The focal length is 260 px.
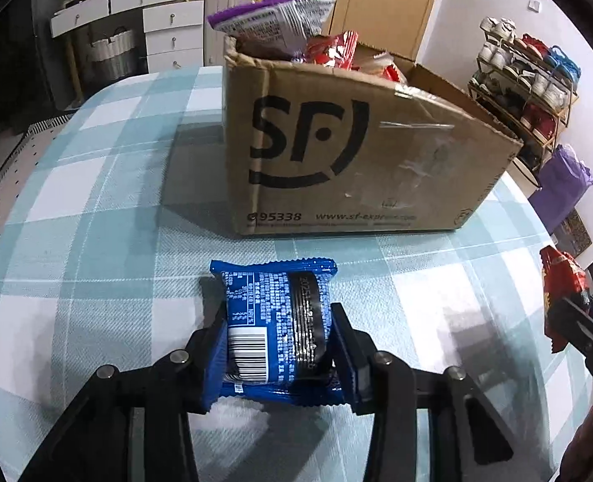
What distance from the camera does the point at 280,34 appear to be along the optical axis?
12.7 cm

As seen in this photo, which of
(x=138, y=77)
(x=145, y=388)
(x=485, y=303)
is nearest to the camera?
(x=145, y=388)

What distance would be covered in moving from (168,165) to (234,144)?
0.121m

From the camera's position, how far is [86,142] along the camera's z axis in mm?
200

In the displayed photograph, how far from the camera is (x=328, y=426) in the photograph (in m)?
0.104

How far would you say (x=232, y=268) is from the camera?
118mm

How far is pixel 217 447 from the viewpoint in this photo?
8.9 centimetres

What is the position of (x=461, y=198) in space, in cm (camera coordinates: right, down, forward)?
(12.1, -3.1, 15.8)

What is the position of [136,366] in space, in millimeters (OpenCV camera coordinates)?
(-83, 66, 103)

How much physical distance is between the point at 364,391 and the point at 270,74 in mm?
112

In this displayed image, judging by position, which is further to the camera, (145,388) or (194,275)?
(194,275)

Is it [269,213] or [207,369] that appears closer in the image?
[207,369]

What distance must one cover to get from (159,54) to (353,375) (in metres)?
1.671

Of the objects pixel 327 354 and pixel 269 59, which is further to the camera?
pixel 269 59

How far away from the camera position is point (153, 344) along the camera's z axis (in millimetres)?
112

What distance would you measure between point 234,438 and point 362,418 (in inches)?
2.60

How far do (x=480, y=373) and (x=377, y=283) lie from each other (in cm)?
10.7

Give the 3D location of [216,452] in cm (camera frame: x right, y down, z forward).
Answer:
(-3.6, 10.1, 8.7)

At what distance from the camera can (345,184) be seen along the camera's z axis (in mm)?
132

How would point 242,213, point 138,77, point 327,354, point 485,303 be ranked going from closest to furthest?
point 327,354, point 242,213, point 485,303, point 138,77

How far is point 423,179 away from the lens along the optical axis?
136 millimetres

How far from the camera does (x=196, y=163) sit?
0.197m

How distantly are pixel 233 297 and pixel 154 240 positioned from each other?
8.2cm
